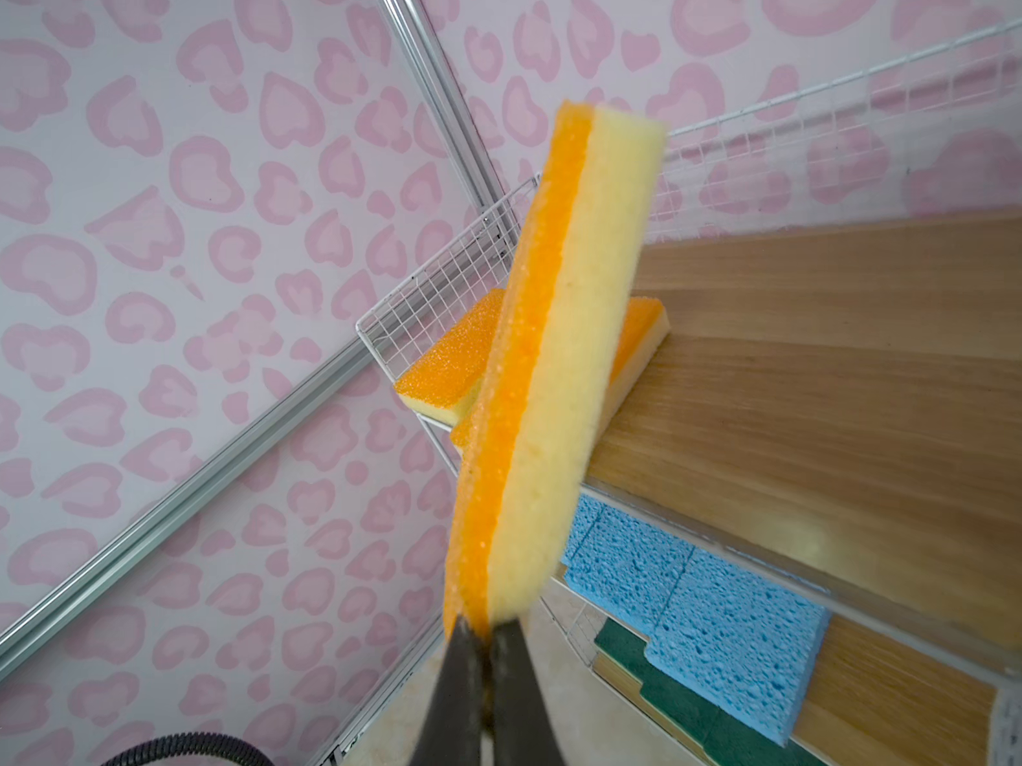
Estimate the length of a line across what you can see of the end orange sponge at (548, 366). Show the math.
Actual size ≈ 9.8 cm
Edge pixels: (481, 636), (613, 110)
Apparent size = √((613 - 481)² + (636 - 110)²) = 542 px
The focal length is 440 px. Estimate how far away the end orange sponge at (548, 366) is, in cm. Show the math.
Depth = focal length × actual size / apparent size = 440 × 9.8 / 542 = 8.0 cm
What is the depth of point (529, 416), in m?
0.08
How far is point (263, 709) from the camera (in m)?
0.62
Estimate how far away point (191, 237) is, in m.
0.48
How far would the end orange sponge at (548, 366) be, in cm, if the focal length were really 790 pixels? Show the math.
Depth = focal length × actual size / apparent size = 790 × 9.8 / 542 = 14.3 cm
